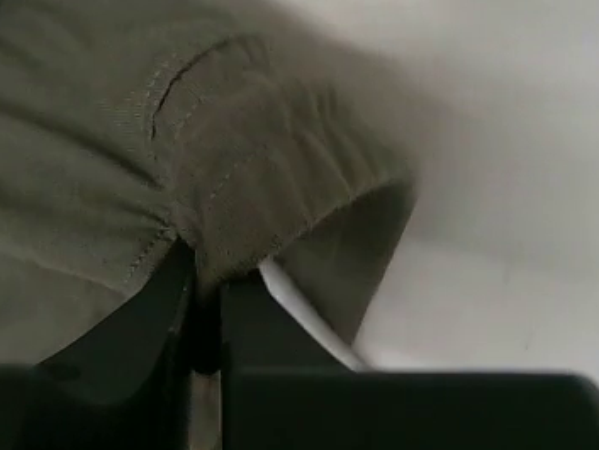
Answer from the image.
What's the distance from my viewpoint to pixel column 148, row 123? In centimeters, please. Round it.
16
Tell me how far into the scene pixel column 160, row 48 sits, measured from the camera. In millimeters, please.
163
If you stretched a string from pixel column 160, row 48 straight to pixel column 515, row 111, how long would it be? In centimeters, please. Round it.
10
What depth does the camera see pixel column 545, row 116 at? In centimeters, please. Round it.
18
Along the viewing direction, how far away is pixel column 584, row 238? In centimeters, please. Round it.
20
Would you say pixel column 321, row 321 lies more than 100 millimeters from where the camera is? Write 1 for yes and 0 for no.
1
